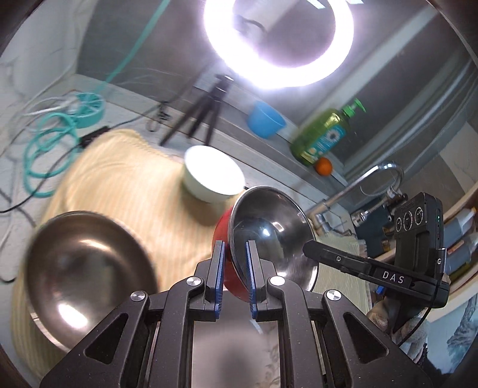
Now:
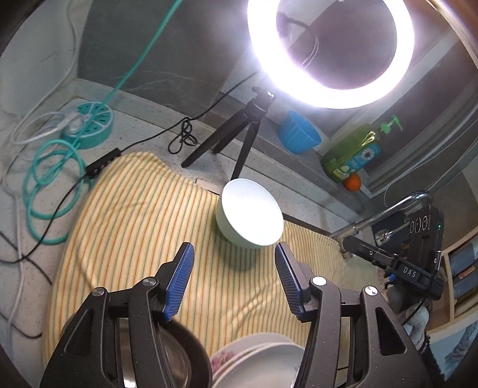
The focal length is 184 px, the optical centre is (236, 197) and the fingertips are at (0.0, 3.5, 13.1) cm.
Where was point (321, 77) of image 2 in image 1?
[268, 55]
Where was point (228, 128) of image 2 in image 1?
[195, 109]
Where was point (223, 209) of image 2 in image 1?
[186, 164]
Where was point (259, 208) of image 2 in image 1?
[220, 169]
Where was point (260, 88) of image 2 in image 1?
[220, 74]
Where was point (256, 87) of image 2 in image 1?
[219, 74]
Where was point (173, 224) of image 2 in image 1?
[146, 181]
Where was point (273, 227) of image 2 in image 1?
[235, 180]
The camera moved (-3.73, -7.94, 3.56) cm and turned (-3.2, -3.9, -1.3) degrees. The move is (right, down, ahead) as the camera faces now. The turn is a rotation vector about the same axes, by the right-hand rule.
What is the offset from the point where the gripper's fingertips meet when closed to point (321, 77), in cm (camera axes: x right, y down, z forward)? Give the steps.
Same point in image 1: (268, 55)
Lens distortion: too large to triangulate
Depth by eye: about 18.6 cm
Right of the camera: about 11.3 cm
Down from the camera: about -16.0 cm
Offset = (right, down, depth) - fingertips = (11.3, -16.0, 18.6) - (0.0, 3.5, 13.1) = (11.3, -19.5, 5.5) cm
Would the fingertips close on that exact spot? no
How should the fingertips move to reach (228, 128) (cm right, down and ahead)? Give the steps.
Same point in image 1: (195, 109)
Lens distortion: too large to triangulate
Depth by eye: about 26.9 cm
Right of the camera: about -1.2 cm
Down from the camera: about -10.6 cm
Offset = (right, down, depth) - fingertips = (-1.2, -10.6, 26.9) - (0.0, 3.5, 13.1) = (-1.2, -14.1, 13.8) cm
Would the fingertips close on that exact spot? no
